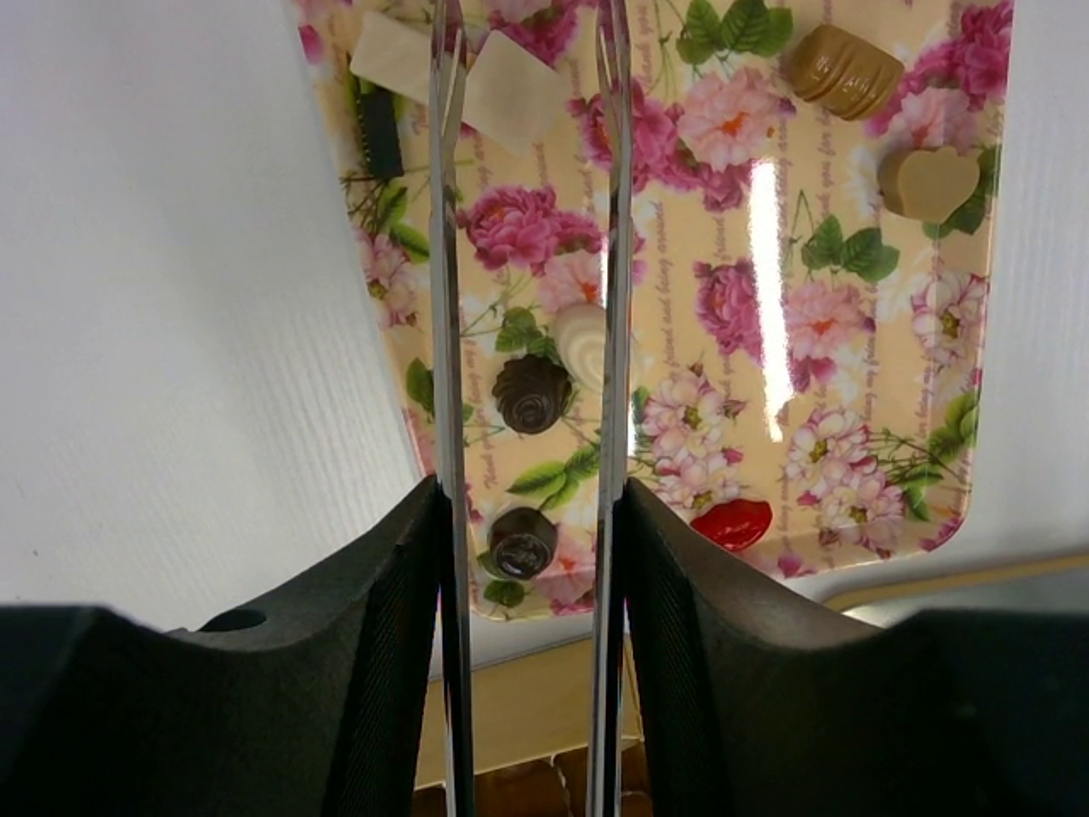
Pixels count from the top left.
(1) If I flick the heart sideways toward whichever left-or-right border of the image is farthest, does it go right or left?
Solution: Left.
(2) Poking the heart so it drifts toward the dark swirl: left or right side, as the camera sees it?
Solution: Right.
